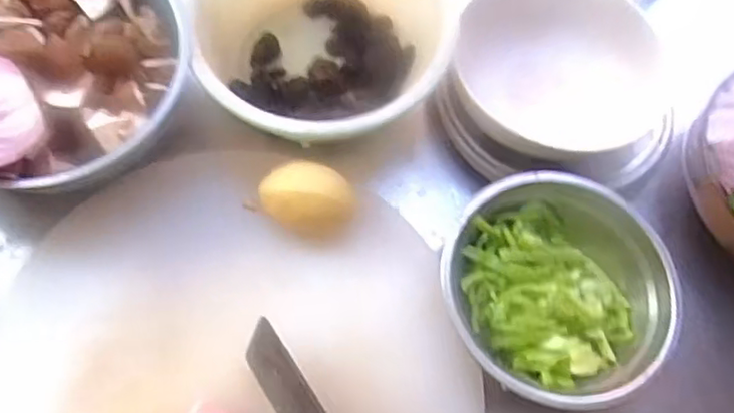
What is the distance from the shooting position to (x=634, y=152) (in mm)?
583

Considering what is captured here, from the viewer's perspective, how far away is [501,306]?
502mm

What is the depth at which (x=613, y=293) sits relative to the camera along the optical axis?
1.739 ft

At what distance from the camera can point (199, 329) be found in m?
0.49

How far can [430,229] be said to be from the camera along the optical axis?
0.55 m

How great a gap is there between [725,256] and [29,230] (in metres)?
0.57

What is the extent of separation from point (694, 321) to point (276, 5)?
17.73 inches

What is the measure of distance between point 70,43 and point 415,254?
33.8cm

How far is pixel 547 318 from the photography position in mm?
505

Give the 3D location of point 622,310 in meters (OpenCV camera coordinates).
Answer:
(0.195, 0.079, 0.524)

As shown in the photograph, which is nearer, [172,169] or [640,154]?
[172,169]

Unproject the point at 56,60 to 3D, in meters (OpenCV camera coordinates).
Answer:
(-0.260, -0.122, 0.510)

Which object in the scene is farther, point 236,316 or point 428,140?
point 428,140

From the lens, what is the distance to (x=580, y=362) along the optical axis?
18.94 inches

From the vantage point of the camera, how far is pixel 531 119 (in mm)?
597

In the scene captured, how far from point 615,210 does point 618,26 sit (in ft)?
0.56

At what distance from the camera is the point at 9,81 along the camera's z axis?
450mm

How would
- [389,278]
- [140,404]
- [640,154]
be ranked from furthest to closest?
[640,154]
[389,278]
[140,404]

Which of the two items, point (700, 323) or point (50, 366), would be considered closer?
point (50, 366)

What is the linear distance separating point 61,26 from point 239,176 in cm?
19.7

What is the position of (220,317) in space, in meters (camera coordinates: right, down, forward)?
(-0.113, 0.085, 0.491)

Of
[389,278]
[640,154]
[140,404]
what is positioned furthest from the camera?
[640,154]

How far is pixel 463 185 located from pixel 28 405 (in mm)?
388
